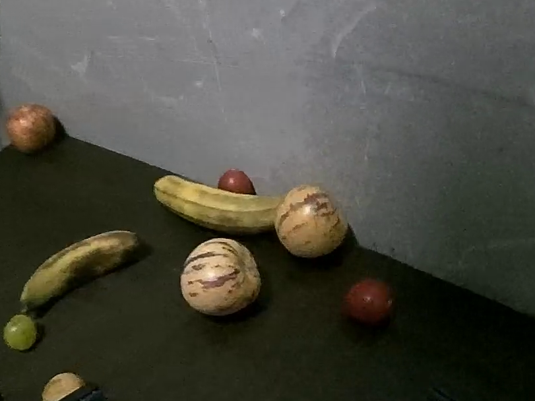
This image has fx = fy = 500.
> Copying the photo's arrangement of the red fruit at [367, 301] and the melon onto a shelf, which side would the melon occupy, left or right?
Left.
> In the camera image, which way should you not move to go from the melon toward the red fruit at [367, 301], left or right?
Left.
